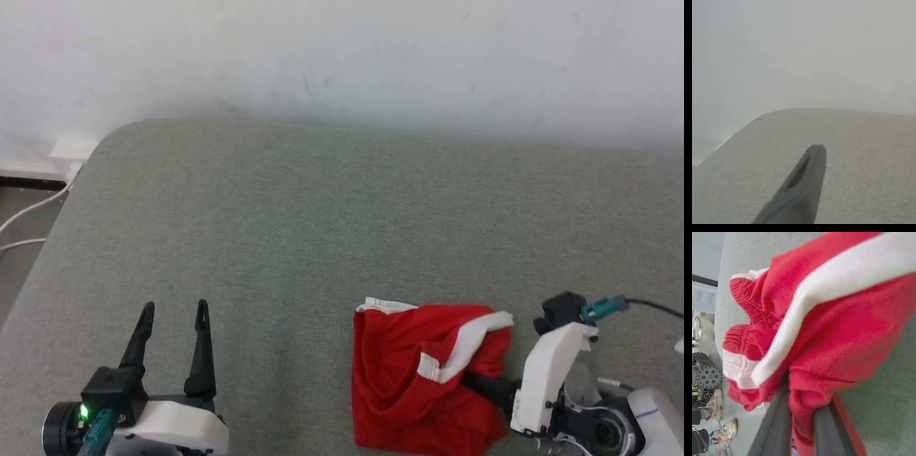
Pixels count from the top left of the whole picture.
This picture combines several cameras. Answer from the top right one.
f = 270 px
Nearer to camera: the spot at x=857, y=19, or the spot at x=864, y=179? The spot at x=864, y=179.
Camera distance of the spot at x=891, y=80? 23.3 inches.
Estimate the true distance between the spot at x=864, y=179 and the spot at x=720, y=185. 6.6 inches.
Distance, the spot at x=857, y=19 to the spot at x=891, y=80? 5.9 inches.
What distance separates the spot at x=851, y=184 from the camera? 11.8 inches.
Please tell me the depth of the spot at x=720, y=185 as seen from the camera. 14.0 inches.
